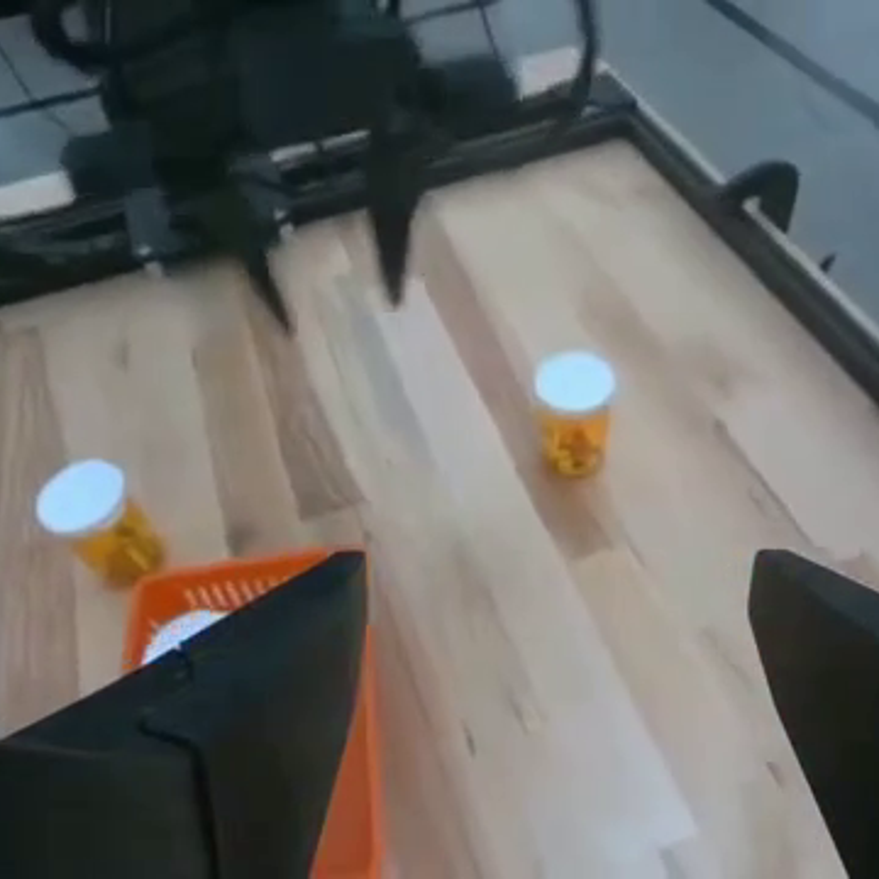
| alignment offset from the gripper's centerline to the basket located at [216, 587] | 144 millimeters to the left and 147 millimeters down |
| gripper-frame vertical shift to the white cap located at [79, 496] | 112 millimeters down |
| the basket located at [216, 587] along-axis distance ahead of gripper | 244 millimeters |
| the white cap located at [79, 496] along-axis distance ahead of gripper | 274 millimeters |
